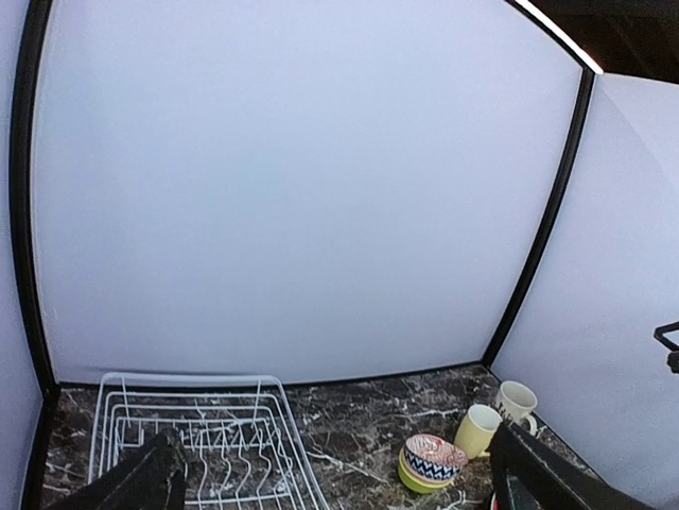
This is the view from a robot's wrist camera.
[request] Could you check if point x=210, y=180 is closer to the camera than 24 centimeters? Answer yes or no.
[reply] No
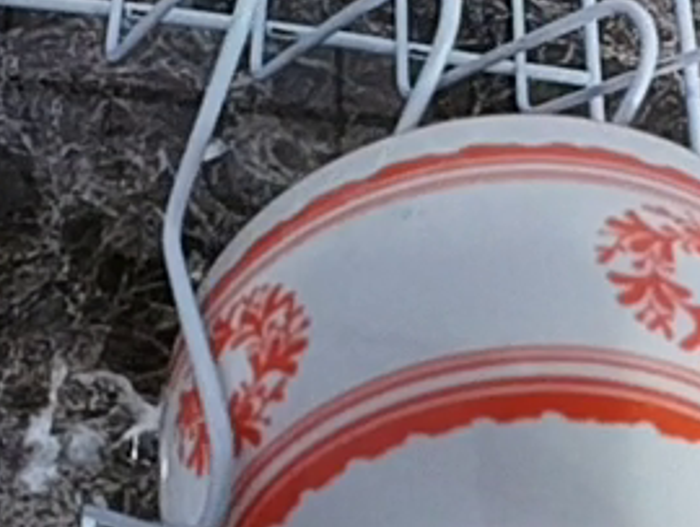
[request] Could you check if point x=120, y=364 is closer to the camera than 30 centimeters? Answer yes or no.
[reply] Yes
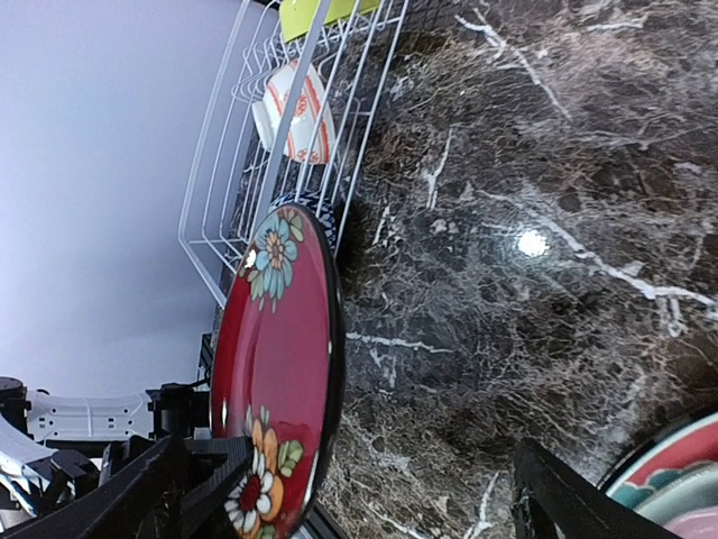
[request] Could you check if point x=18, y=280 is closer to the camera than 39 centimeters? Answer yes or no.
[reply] No
